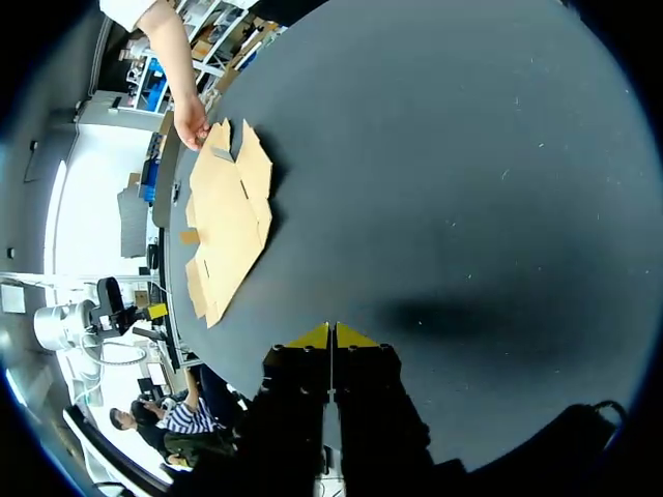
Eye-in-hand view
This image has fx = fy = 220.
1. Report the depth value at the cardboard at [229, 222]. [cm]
30.6 cm
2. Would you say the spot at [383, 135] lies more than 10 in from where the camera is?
no
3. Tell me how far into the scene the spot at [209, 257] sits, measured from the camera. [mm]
358 mm
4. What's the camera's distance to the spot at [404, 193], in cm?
14.4 cm
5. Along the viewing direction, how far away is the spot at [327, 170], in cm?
18.7 cm
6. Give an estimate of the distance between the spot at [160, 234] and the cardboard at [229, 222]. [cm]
129.4 cm
